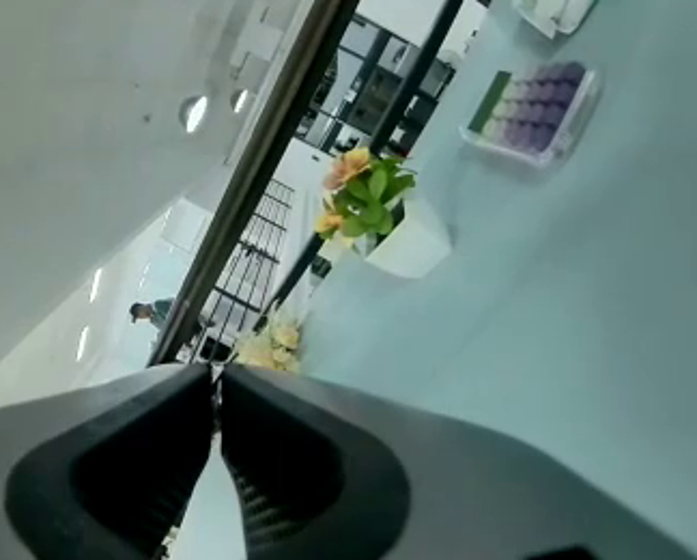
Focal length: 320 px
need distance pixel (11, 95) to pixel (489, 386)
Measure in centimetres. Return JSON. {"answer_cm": 340.7}
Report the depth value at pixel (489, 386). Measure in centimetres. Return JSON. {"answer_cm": 23.1}
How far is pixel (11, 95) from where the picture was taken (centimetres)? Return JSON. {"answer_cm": 142.3}
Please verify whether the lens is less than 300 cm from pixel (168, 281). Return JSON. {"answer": false}
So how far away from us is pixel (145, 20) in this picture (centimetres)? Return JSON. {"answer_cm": 247.5}
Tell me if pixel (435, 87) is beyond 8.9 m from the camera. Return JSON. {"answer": false}
